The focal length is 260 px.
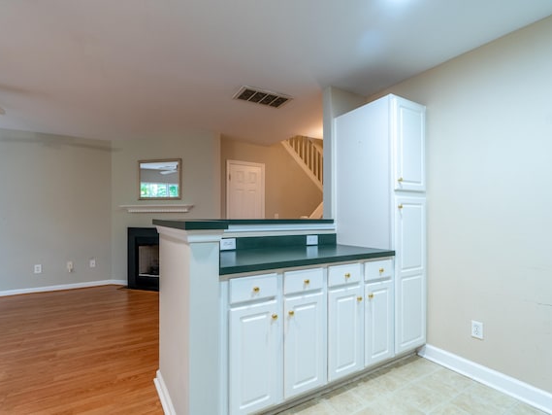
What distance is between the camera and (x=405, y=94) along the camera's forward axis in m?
2.48

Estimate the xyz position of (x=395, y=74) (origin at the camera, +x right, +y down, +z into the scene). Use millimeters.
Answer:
(1094, -1224, 2401)

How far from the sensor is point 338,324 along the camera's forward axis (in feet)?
5.60

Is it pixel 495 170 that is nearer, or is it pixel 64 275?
pixel 495 170

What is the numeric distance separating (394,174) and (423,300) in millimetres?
1109

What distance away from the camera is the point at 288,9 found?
1628 mm

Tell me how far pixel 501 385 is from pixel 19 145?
629 centimetres

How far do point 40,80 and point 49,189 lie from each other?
2.37m

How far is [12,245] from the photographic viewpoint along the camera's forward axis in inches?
152

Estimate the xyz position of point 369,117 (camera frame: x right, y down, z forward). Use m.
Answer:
(0.78, -0.76, 2.20)

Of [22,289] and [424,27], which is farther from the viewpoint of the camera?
[22,289]

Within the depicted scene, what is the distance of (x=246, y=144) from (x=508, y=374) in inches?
174

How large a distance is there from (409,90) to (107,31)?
2535 mm

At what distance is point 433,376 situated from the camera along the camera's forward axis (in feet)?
6.39

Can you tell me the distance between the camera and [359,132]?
2300 millimetres

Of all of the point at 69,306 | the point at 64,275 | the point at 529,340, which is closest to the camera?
the point at 529,340

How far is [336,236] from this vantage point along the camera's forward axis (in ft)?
8.30

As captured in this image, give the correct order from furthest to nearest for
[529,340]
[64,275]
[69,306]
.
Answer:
[64,275], [69,306], [529,340]

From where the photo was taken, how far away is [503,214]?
1.86m

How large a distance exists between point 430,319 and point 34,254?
544 cm

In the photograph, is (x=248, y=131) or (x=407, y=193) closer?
(x=407, y=193)

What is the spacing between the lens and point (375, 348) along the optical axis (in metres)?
1.89

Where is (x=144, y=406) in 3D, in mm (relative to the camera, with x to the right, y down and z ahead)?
(-830, 1247, 1604)
